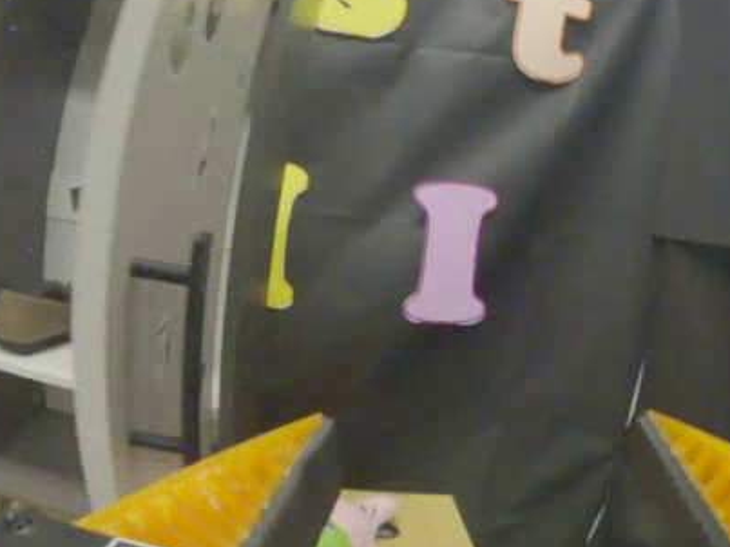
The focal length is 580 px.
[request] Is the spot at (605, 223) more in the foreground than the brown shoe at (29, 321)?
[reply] Nope.
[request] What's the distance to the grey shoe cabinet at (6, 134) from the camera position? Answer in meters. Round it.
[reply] Somewhere near 0.66 meters.
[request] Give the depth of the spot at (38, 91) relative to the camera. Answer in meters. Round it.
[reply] Around 0.70 meters.
